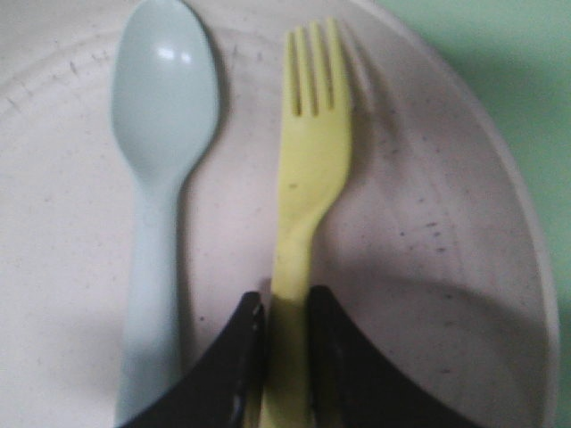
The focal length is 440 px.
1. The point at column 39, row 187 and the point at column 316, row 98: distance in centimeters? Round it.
Estimated: 9 cm.
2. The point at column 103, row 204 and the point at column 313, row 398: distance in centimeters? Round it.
Estimated: 8 cm.
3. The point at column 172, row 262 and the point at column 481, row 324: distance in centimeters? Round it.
Estimated: 8 cm.
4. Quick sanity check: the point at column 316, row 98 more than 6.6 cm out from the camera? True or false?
true
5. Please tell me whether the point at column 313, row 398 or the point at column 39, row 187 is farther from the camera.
Looks like the point at column 39, row 187.
